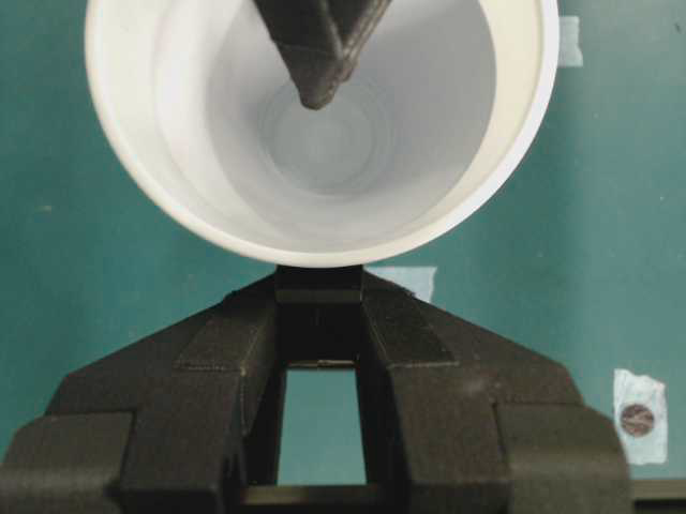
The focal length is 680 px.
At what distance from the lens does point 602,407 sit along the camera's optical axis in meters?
0.229

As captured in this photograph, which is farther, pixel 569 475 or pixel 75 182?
pixel 75 182

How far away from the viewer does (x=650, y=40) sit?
9.25 inches

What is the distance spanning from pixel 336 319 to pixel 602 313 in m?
0.137

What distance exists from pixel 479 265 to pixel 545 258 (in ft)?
0.073

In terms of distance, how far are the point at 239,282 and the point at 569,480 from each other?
0.587 ft

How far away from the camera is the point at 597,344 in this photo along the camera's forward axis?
23.1cm

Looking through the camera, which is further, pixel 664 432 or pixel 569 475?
pixel 664 432

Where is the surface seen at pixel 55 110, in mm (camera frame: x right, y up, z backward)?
(-100, 52, -248)

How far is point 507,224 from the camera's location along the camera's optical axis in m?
0.235

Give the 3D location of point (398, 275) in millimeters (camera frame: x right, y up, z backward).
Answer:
(23, -8, -236)

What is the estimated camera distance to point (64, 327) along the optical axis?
244 millimetres

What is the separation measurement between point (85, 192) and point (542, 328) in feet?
0.552

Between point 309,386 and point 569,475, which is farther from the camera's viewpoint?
point 309,386

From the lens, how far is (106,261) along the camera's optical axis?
0.799 feet

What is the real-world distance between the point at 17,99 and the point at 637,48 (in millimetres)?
222

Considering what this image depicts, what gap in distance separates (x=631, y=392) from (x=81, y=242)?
19.8cm

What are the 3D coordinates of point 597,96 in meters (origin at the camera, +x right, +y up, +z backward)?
(0.092, 0.054, -0.235)

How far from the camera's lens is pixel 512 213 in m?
0.235

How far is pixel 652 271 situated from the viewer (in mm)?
231

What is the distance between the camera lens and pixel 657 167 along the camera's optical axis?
0.232 m
